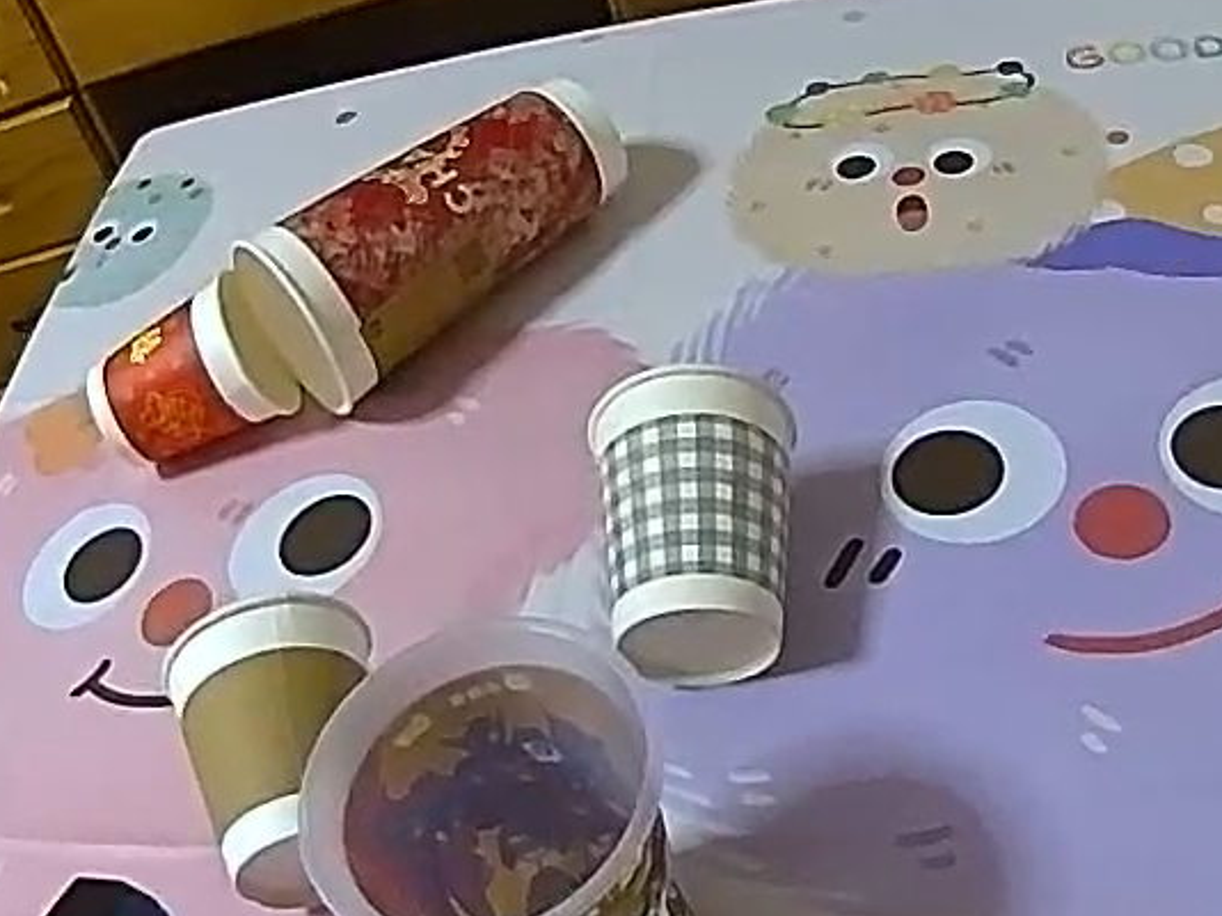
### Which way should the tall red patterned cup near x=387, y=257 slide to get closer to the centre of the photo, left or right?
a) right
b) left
a)

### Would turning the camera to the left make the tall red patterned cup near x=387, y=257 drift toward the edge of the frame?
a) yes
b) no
b)

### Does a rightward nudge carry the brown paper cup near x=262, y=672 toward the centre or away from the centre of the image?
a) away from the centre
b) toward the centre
b)

